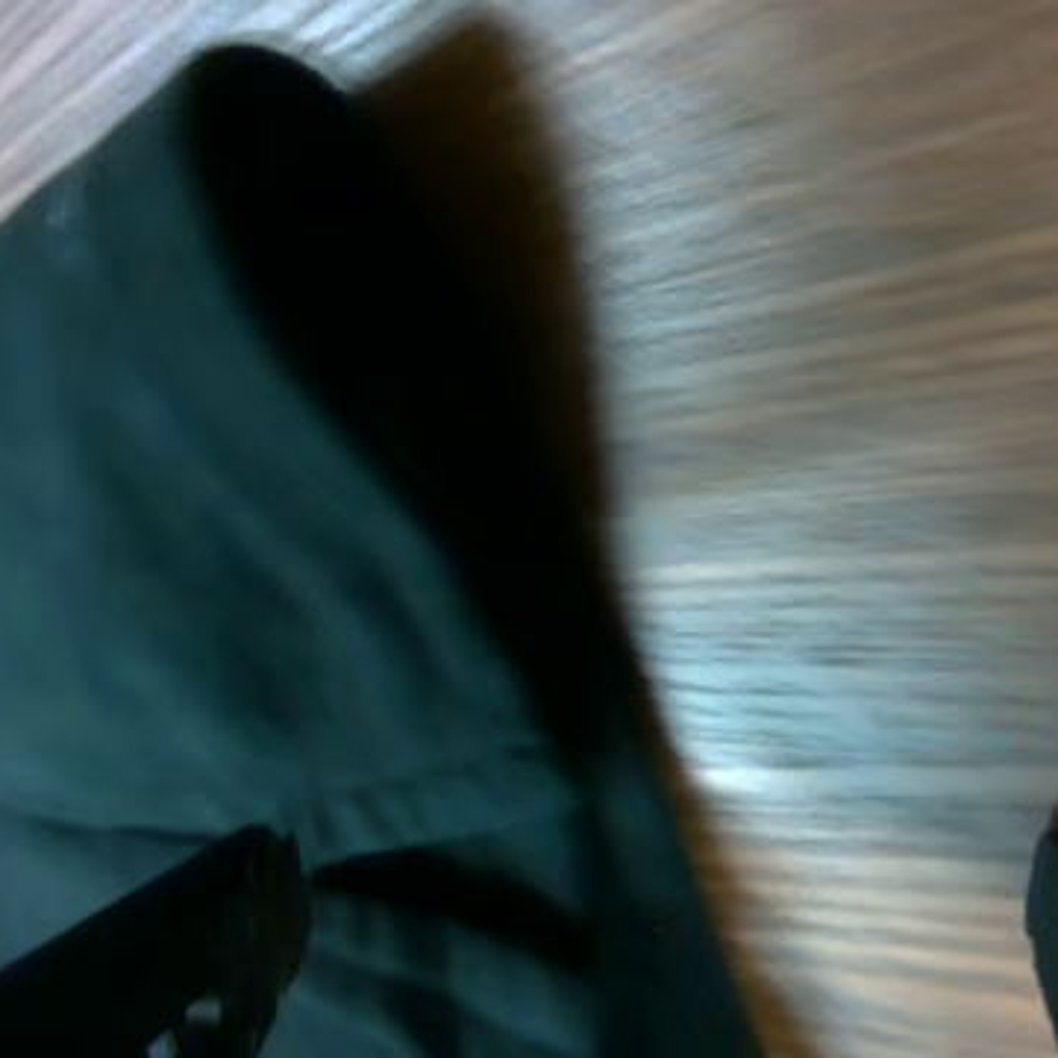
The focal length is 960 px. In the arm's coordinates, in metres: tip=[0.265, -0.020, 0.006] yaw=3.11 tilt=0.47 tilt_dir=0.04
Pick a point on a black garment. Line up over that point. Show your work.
Black garment: at (168, 601)
Spot straight below the gripper: (741, 762)
Error right in the picture ≈ -0.079 m
Error up in the picture ≈ 0.007 m
Picture right, in the arm's axes = (cos(yaw), sin(yaw)) = (cos(3.11), sin(3.11)) = (-1.000, 0.032)
Picture up, in the arm's axes = (-sin(yaw), cos(yaw)) = (-0.032, -1.000)
Move = error right · picture right + error up · picture up = -0.079 · (-1.000, 0.032) + 0.007 · (-0.032, -1.000) = (0.079, -0.010) m
Target = tip + move = (0.265, -0.020) + (0.079, -0.010) = (0.344, -0.030) m
Distance to move = √(0.079² + (-0.010)²) = 0.080 m
Lined up already (within 0.02 m)? 0.080 ≥ 0.02, so no
